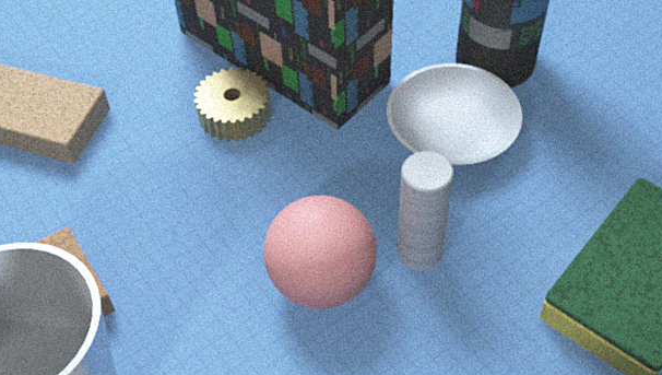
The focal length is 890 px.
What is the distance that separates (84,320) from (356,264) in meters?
0.15

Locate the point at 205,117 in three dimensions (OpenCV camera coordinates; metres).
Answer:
(-0.086, -0.048, 0.617)

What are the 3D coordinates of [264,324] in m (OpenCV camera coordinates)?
(-0.039, 0.082, 0.537)

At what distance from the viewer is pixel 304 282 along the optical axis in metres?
0.50

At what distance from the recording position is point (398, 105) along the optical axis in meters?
0.62

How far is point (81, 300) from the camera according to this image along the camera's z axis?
455mm

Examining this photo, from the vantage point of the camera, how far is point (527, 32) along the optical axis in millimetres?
607

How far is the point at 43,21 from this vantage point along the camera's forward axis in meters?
0.70

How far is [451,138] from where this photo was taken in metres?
0.62

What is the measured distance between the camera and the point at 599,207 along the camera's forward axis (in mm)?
582

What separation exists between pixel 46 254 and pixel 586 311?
29.3 centimetres

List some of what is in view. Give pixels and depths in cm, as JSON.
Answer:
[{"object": "bowl", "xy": [454, 113], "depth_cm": 63.0}, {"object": "box", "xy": [24, 110], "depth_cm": 61.7}, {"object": "cup", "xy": [18, 348], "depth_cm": 48.6}]

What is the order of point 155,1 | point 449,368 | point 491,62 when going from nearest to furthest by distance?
point 449,368, point 491,62, point 155,1

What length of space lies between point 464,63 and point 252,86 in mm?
154

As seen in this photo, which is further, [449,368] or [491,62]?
[491,62]

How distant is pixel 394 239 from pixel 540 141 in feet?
0.43

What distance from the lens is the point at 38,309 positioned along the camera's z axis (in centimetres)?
47.4
